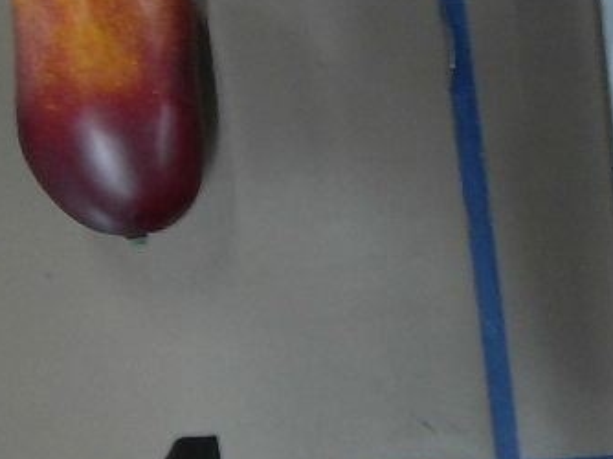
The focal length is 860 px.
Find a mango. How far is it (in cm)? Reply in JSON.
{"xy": [103, 11], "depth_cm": 28.5}
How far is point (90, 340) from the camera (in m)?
0.355
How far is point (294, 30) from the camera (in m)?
0.335
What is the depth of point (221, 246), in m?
0.348
